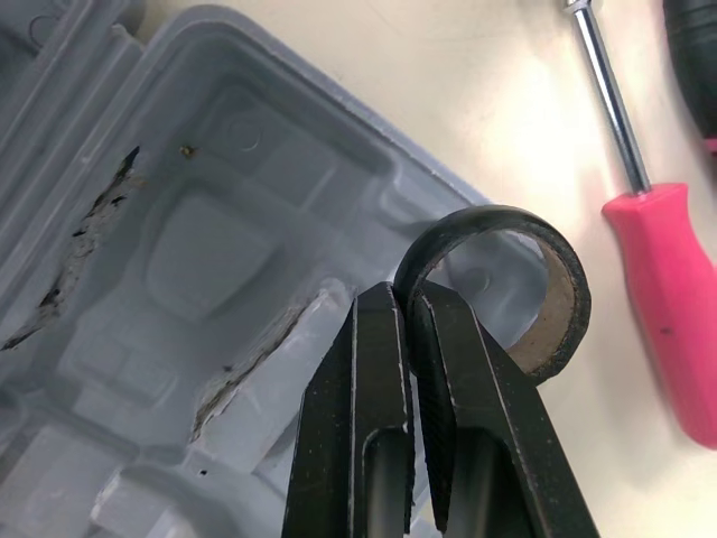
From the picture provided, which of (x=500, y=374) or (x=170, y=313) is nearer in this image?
(x=500, y=374)

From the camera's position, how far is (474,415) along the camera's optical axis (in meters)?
0.06

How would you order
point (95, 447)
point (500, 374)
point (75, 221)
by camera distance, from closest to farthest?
point (500, 374)
point (75, 221)
point (95, 447)

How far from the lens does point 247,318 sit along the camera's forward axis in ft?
0.40

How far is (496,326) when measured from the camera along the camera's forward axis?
0.12 meters

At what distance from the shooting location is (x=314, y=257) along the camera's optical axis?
0.396 feet

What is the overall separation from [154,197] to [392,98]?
68 mm

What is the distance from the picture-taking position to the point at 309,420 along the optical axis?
0.06m

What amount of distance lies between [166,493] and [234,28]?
0.13 metres

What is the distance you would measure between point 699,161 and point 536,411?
119 millimetres

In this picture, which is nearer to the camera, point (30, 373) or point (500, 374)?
point (500, 374)

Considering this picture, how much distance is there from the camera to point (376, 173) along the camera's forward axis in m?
0.11

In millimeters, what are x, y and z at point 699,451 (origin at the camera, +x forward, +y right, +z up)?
(154, 122, -65)

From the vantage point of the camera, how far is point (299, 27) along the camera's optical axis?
0.375 feet

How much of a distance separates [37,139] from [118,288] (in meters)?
0.04

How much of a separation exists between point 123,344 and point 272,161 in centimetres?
6.5

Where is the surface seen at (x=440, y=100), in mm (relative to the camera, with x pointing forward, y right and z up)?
(123, 23, 47)

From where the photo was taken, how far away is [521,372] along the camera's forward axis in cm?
6.7

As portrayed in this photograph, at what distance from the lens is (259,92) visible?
10.6 cm

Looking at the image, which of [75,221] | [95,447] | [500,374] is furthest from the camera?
[95,447]

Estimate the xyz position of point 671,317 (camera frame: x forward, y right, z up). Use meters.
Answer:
(0.129, 0.094, -0.015)

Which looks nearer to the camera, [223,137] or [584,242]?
[223,137]

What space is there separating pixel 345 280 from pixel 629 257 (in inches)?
3.33
